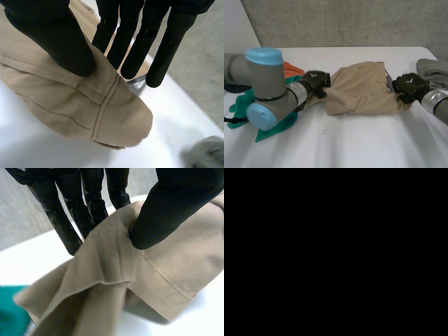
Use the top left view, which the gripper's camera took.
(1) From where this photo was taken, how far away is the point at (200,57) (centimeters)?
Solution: Roughly 54.5 cm
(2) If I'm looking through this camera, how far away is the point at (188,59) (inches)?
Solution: Roughly 22.6 in
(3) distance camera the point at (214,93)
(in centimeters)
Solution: Roughly 53.9 cm
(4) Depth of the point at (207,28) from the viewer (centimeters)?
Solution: Roughly 51.5 cm
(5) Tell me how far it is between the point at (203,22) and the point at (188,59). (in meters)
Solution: Roughly 0.143 m
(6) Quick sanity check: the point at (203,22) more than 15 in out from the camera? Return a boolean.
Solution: True
